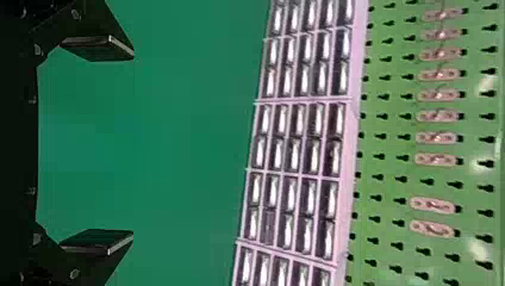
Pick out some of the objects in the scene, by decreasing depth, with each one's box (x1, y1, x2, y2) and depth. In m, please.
shiny metal part: [266, 69, 276, 98], 0.625 m
shiny metal part: [260, 105, 273, 133], 0.614 m
shiny metal part: [282, 67, 293, 97], 0.604 m
shiny metal part: [254, 137, 267, 168], 0.599 m
shiny metal part: [275, 105, 288, 135], 0.592 m
shiny metal part: [250, 174, 262, 205], 0.592 m
shiny metal part: [285, 178, 298, 212], 0.555 m
green pegboard: [347, 0, 504, 286], 0.555 m
shiny metal part: [323, 222, 335, 260], 0.500 m

